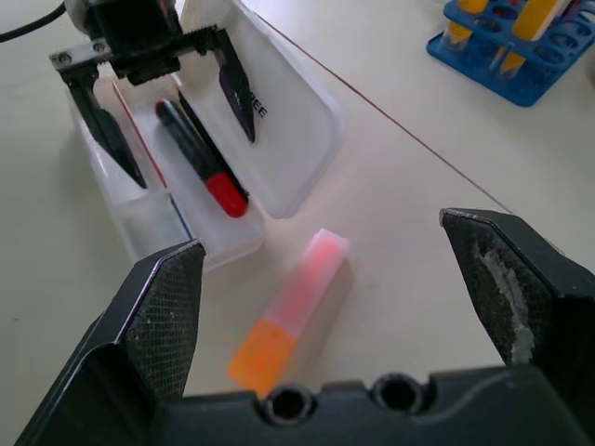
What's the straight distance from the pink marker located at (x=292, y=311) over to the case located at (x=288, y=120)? 117 millimetres
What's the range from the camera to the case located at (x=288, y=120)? 213 millimetres
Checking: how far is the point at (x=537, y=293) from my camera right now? 62 millimetres
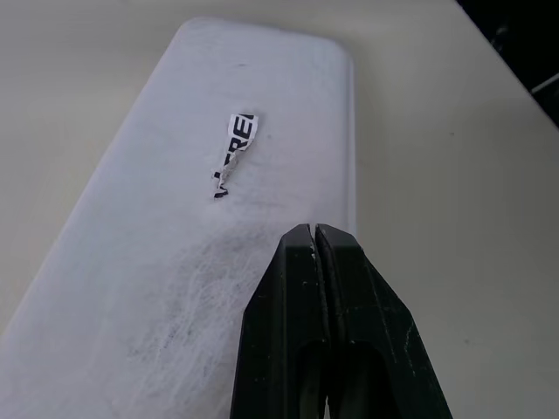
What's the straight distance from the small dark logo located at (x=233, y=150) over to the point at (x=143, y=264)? 50 millimetres
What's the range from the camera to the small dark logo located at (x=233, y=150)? 122 millimetres
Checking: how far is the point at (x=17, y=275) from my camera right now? 90 millimetres
